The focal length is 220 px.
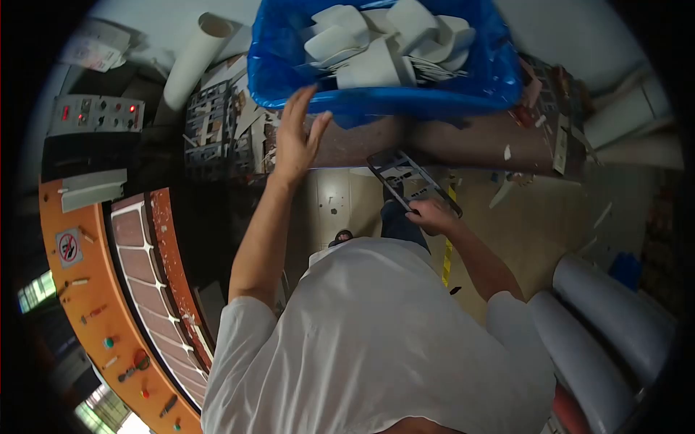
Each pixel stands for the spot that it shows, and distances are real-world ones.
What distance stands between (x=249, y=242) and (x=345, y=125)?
47.2 centimetres

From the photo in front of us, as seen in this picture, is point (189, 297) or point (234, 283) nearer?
point (234, 283)

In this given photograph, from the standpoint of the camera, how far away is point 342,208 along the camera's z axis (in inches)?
54.97

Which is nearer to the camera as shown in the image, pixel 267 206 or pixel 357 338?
pixel 357 338

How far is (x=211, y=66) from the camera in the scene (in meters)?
0.70

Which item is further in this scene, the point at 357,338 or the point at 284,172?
the point at 284,172

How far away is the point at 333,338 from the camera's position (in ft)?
0.66

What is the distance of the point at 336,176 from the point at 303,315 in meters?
1.19

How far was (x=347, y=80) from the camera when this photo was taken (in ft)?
1.83

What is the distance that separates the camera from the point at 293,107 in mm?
291

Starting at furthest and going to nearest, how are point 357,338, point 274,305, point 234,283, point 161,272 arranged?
point 161,272 > point 274,305 > point 234,283 > point 357,338

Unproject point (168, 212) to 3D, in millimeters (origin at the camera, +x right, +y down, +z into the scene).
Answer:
(-501, -41, 452)

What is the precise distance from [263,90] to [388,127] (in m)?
0.47

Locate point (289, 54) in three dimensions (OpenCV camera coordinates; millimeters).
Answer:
(-188, -522, 500)

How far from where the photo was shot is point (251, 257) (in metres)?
0.32

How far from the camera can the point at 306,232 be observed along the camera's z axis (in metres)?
1.44

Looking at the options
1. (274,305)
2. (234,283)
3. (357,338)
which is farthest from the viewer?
(274,305)

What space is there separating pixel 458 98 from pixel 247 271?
0.56 metres

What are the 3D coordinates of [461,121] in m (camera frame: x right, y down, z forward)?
(0.392, -0.380, 0.663)

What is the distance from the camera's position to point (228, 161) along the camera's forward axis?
801 mm

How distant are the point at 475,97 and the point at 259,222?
0.55 meters

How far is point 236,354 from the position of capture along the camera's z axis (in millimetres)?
198

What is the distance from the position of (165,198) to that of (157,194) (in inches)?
1.70
